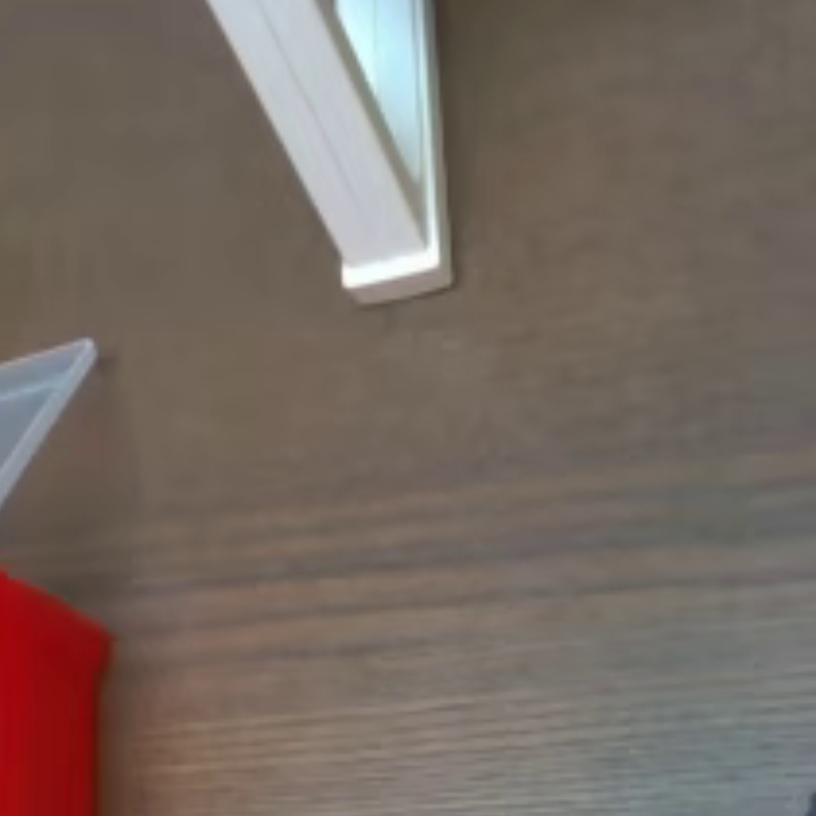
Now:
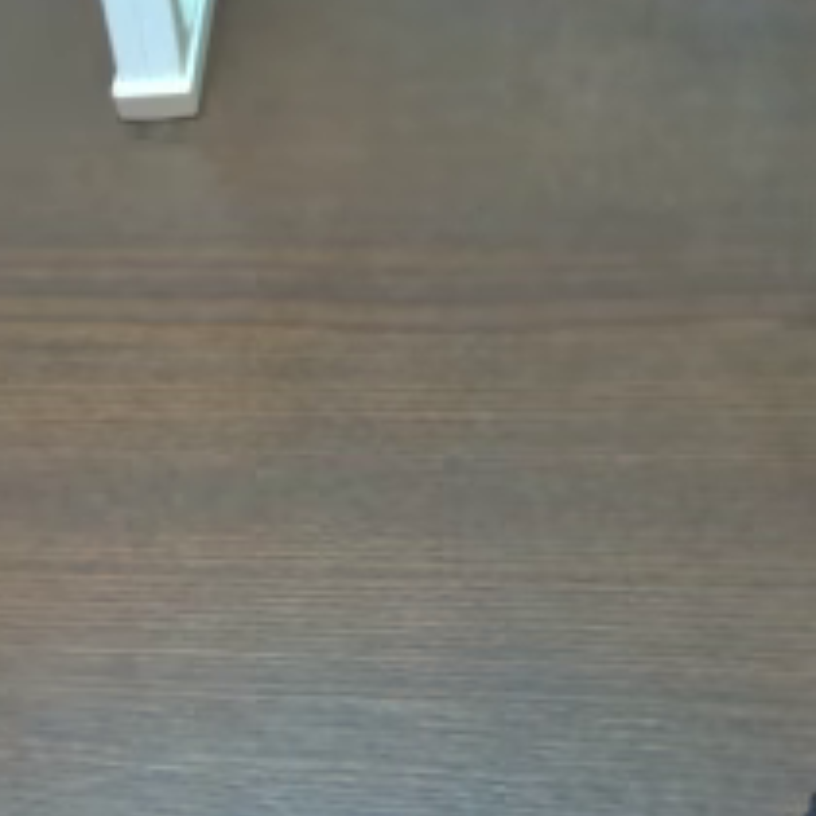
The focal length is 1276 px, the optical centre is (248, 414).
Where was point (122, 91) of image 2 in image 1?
[354, 279]
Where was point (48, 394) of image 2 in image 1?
[350, 721]
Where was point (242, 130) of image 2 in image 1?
[515, 294]
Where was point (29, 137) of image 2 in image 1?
[254, 350]
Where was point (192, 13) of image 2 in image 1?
[416, 155]
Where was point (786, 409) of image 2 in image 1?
out of view
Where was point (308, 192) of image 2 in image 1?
[622, 374]
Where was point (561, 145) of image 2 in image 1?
out of view
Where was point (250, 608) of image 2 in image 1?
out of view
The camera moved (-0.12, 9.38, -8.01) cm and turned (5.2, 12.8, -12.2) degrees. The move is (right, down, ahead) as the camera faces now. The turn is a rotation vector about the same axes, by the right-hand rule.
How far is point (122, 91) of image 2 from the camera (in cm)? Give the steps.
Match in image 1: (354, 279)
Lens distortion: small
Corrected for the turn = (354, 279) rotated by (-5.2, -12.8, 12.2) degrees = (84, 390)
Shift in y = 390 - 91 = 299 px
Pixels from centre = 390 - 414 = -24 px
Depth = (focal length * move down - pixels from centre * move ahead) / shift = (1276 * 9.38 - (-24) * (-8.01)) / 299 = (11968.88 - 192.24) / 299 = 11776.64 / 299 = 39.4 cm
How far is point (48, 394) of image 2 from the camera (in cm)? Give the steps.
Match in image 1: (350, 721)
Lens distortion: small
Corrected for the turn = (350, 721) rotated by (-5.2, -12.8, 12.2) degrees = (-19, 835)
Shift in y = 835 - 394 = 441 px
Pixels from centre = 835 - 414 = 421 px
Depth = (focal length * move down - pixels from centre * move ahead) / shift = (1276 * 9.38 - 421 * (-8.01)) / 441 = (11968.88 - (-3372.21)) / 441 = 15341.09 / 441 = 34.8 cm
